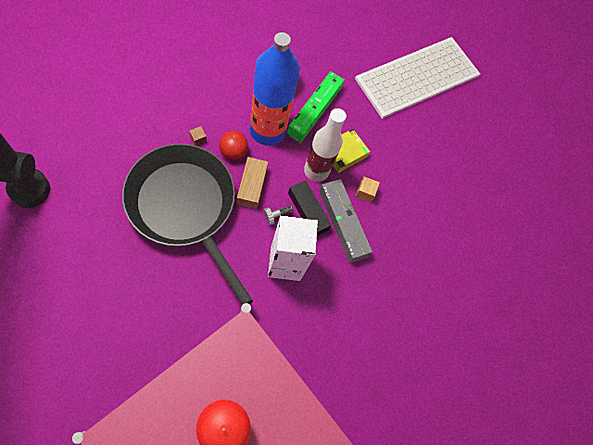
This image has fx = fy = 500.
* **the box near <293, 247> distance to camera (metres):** 0.910
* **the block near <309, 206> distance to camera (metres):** 1.112
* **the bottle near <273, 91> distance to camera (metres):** 0.994
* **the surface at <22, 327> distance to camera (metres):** 0.968
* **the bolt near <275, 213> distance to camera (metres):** 1.103
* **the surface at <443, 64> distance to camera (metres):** 1.330
